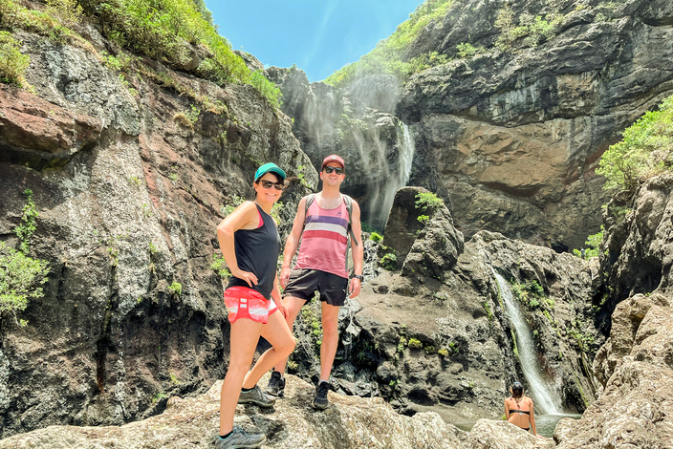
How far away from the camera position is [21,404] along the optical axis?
484cm

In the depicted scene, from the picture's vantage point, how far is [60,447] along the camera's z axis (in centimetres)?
274

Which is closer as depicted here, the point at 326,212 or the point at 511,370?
the point at 326,212

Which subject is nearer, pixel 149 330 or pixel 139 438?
pixel 139 438

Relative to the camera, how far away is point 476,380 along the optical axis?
1347cm

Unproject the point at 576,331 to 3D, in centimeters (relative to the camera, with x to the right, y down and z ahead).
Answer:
(1043, 464, 1807)

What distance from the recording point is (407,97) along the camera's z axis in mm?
32464

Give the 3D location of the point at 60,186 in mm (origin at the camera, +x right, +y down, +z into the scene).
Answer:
(-4197, -574, 6143)

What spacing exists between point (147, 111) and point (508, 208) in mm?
27111

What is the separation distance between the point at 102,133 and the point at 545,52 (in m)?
30.0

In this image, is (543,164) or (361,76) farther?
(361,76)

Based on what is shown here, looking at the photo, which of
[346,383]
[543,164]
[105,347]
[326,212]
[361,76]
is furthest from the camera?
[361,76]

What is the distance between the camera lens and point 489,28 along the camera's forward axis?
32514 millimetres

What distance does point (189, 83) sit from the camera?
10380 mm

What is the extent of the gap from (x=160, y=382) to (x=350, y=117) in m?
24.0

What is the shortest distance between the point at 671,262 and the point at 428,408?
24.6ft

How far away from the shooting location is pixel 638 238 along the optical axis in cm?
1286

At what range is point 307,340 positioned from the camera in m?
11.9

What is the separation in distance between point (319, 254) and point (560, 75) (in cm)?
3004

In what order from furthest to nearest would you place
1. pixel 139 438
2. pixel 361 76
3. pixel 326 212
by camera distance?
1. pixel 361 76
2. pixel 326 212
3. pixel 139 438

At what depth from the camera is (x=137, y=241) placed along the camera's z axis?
678cm

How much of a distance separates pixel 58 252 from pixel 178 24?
287 inches

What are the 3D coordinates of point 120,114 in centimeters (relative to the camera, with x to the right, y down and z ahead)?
(-409, -209, 770)
